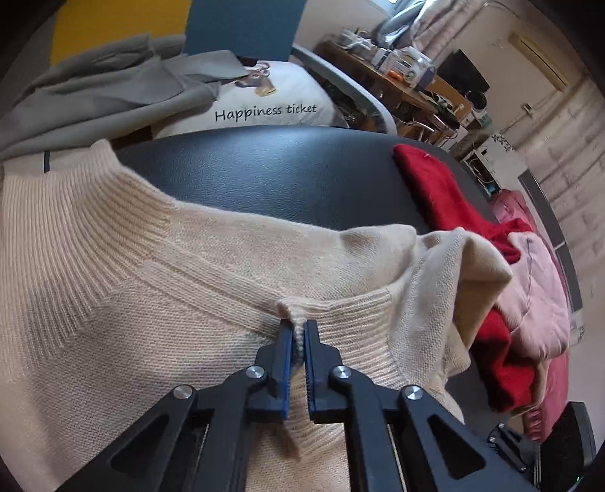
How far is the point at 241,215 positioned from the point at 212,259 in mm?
37

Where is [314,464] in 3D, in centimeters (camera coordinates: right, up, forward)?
(1.0, -11.6, 9.8)

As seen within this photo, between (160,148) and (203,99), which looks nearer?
(160,148)

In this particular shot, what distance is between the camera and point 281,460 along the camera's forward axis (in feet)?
0.31

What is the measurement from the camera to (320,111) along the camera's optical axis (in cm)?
52.8

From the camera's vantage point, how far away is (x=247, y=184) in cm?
17.8

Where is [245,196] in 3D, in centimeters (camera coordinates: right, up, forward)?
(-4.0, 5.3, 17.2)

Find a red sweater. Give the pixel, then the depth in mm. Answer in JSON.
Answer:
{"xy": [445, 205], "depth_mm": 285}

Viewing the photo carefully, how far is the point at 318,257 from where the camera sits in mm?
160

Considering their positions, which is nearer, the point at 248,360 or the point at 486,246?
the point at 248,360

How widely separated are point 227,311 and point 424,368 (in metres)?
0.13

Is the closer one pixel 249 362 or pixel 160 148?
pixel 249 362

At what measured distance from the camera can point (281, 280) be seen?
0.467 ft

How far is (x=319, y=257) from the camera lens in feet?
0.52

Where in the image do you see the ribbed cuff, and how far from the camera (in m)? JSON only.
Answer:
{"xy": [341, 313], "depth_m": 0.134}

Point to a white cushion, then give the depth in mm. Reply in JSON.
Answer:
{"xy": [263, 98], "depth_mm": 429}

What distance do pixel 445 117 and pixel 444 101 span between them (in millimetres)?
151

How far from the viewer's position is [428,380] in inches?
4.72

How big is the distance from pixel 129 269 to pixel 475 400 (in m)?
0.35

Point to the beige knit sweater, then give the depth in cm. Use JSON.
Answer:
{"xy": [151, 303], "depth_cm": 10.8}

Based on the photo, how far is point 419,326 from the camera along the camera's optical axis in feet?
0.44

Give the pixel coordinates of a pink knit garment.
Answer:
[537, 299]
